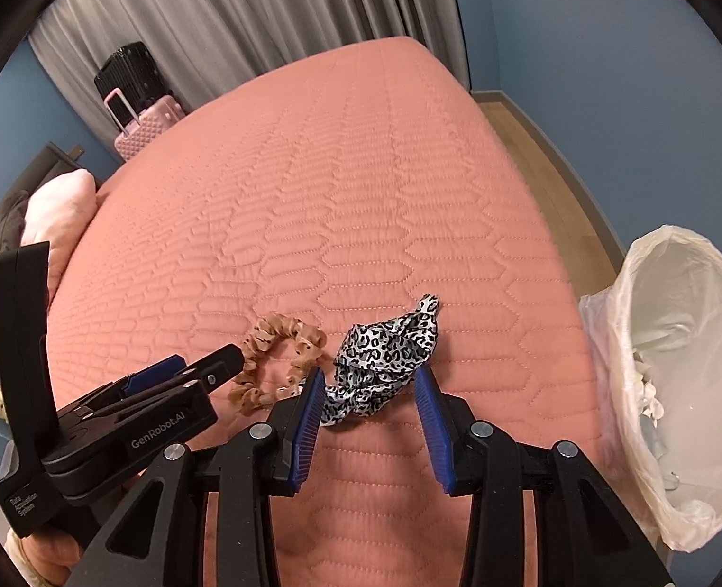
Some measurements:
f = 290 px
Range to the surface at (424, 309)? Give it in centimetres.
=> 17 cm.
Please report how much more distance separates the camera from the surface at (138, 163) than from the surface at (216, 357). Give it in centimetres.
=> 69 cm.
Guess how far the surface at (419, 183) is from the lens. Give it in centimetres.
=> 24 cm.
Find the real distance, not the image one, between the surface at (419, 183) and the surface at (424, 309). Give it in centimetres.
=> 12 cm.
